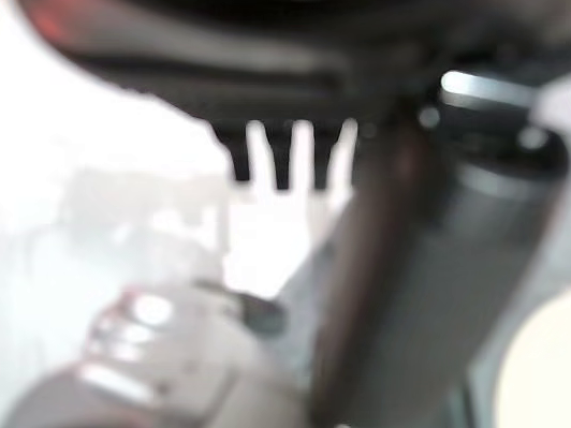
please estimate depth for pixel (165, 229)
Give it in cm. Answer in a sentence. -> In this image, the depth of pixel (165, 229) is roughly 48.6 cm.
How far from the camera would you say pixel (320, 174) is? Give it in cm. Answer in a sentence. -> Relative to the camera, pixel (320, 174) sits at a depth of 16.2 cm.
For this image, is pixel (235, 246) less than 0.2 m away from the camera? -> no
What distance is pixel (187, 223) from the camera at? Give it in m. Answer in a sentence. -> Pixel (187, 223) sits 0.491 m from the camera.
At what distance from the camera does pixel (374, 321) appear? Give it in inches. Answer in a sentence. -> The camera sees pixel (374, 321) at a depth of 2.7 in.
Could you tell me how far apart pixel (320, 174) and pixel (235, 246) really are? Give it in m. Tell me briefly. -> Straight-line distance, pixel (320, 174) to pixel (235, 246): 0.356 m.
